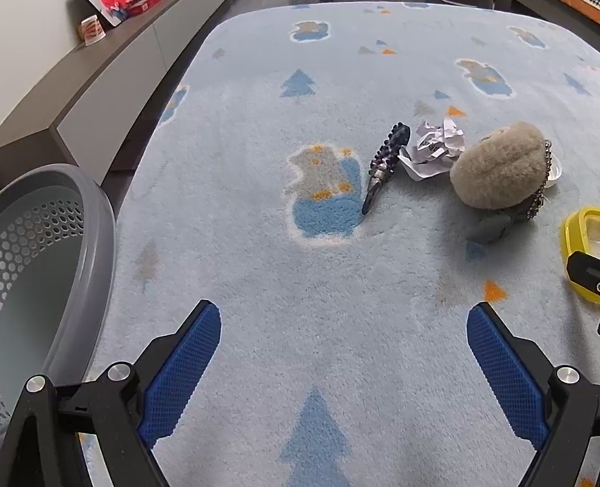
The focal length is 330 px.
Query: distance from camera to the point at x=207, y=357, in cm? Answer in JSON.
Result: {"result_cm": 10.8}
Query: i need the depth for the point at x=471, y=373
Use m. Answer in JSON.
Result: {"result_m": 0.140}
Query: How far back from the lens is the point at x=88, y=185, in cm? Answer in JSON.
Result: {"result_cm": 22.4}
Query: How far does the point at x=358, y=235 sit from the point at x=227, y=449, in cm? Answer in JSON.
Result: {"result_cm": 13.9}
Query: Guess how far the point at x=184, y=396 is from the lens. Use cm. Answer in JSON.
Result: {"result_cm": 8.7}
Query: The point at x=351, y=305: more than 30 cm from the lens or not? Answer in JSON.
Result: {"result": false}
